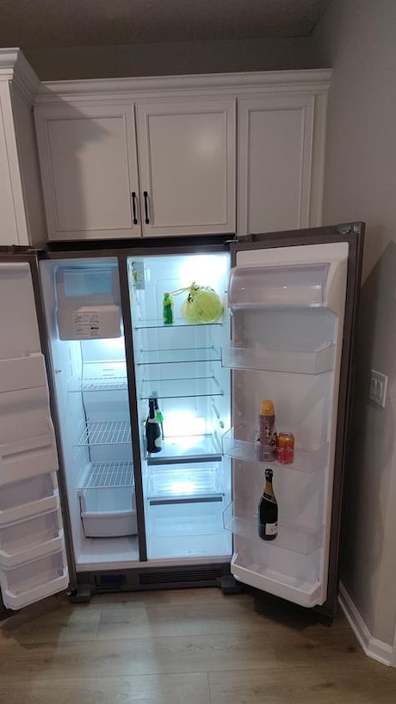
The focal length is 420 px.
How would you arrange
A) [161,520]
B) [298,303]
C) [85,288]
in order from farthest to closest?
1. [161,520]
2. [85,288]
3. [298,303]

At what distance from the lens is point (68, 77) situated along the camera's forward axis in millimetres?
2456

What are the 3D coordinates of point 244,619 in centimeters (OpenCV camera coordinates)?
(23, 130, 193)

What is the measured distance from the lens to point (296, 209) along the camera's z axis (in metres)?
2.31

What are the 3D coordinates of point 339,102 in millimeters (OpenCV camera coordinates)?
(638, -1124, 2112)

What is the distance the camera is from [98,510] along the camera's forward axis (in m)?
2.30

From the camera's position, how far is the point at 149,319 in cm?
231

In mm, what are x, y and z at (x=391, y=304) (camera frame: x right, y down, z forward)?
(731, -172, 1687)

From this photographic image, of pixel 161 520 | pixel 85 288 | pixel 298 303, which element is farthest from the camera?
pixel 161 520

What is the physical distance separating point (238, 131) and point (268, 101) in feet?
0.61

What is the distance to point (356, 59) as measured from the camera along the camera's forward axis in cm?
195

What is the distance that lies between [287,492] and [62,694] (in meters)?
1.26

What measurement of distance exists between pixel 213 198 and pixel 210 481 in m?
1.58

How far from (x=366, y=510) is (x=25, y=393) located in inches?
62.6

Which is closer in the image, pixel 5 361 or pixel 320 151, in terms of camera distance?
pixel 5 361

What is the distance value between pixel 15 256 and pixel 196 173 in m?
1.01

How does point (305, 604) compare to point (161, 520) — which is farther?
point (161, 520)

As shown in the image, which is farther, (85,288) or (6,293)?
(85,288)

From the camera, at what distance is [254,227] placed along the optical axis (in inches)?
90.7

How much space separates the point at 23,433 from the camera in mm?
1766

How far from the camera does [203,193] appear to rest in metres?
2.24

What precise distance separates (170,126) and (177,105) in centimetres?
10

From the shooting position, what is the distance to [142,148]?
85.7 inches
